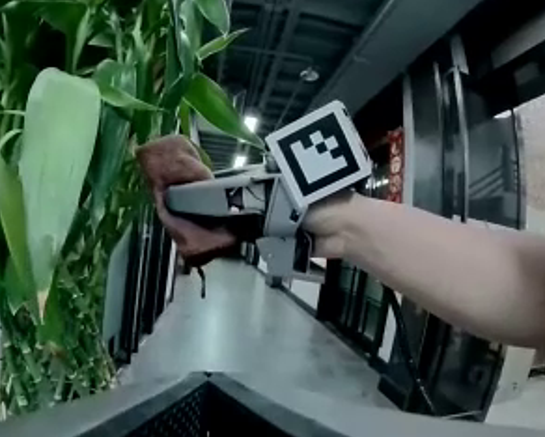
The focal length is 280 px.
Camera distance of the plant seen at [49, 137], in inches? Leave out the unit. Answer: 5.4
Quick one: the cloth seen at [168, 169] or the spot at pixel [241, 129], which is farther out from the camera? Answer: spot at pixel [241, 129]
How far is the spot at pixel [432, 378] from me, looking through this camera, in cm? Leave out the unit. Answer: 172.7
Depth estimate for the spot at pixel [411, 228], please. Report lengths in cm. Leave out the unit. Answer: 24.8
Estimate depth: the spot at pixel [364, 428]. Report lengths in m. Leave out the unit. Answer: 0.060
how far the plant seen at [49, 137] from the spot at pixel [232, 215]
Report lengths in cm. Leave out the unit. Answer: 17.0
